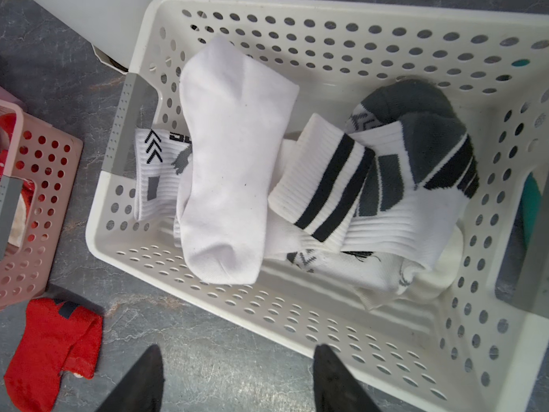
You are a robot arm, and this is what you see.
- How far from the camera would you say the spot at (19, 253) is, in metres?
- about 0.248 m
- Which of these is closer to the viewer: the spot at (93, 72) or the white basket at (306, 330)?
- the white basket at (306, 330)
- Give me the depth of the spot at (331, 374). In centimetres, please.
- about 8.4 cm
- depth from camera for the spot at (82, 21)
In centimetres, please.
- about 20.6 cm
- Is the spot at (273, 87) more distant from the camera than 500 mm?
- no
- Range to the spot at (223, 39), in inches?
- about 7.6 in
